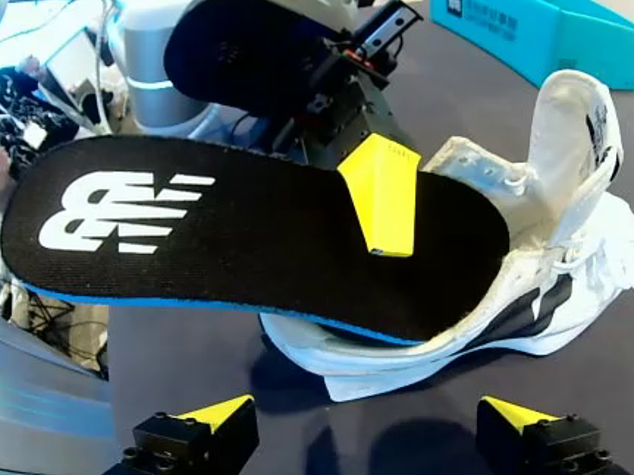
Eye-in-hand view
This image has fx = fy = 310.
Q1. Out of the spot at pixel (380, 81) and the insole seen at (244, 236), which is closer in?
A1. The insole seen at (244, 236).

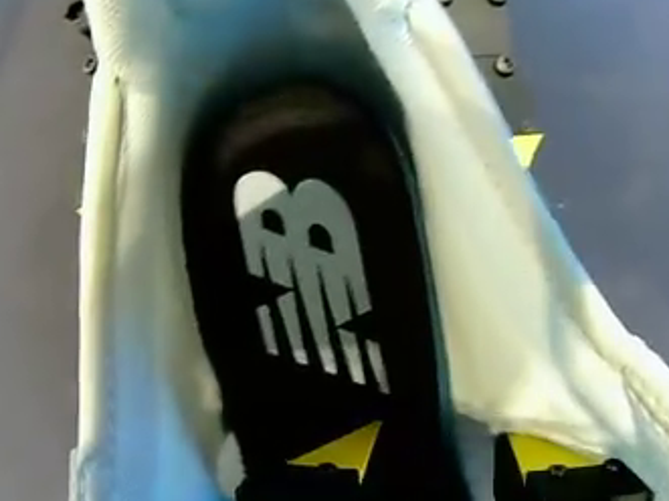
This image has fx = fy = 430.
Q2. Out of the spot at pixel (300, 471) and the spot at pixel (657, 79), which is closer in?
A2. The spot at pixel (300, 471).

